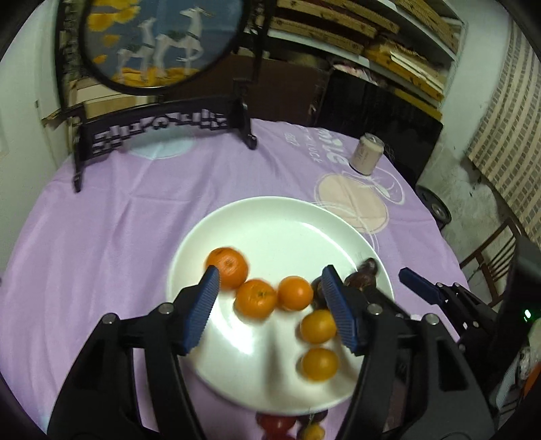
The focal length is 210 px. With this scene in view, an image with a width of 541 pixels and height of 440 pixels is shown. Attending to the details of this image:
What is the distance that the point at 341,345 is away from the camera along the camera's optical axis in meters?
0.187

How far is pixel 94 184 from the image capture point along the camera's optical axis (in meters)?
0.268

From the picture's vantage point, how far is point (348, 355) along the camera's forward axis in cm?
17.7

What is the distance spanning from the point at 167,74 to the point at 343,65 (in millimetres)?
1074

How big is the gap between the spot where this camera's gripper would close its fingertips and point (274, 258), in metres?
0.120

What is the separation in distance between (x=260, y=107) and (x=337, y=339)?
106.6cm

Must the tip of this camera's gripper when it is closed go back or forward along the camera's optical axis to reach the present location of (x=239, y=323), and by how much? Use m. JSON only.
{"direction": "forward", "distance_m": 0.056}

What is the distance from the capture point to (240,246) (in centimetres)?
24.6

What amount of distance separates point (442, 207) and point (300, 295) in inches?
58.99

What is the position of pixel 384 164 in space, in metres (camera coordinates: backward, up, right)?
(-0.530, 0.149, 0.335)

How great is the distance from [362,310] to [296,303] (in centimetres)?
11.8

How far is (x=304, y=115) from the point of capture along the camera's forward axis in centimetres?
105.3

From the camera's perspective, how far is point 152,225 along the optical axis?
0.247m

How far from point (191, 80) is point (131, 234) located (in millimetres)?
289

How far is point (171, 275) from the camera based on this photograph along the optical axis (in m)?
0.173

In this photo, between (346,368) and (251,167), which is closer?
(346,368)

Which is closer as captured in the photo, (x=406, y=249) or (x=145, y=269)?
(x=145, y=269)

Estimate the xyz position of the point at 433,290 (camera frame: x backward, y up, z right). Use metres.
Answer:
(-0.142, -0.071, 0.154)

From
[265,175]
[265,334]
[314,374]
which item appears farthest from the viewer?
[265,175]

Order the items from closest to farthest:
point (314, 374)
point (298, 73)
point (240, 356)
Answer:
point (314, 374)
point (240, 356)
point (298, 73)

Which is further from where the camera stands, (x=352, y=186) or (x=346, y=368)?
(x=352, y=186)

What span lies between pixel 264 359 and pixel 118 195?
293 mm

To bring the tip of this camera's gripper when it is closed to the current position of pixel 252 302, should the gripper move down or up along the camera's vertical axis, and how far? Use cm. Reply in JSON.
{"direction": "down", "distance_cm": 4.4}

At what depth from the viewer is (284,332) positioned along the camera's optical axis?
0.620 ft

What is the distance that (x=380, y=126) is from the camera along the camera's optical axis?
102.7cm

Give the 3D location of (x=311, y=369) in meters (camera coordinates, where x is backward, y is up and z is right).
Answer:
(-0.144, -0.136, 0.037)

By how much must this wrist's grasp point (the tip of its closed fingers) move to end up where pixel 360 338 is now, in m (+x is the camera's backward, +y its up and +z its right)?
(0.068, -0.012, 0.034)
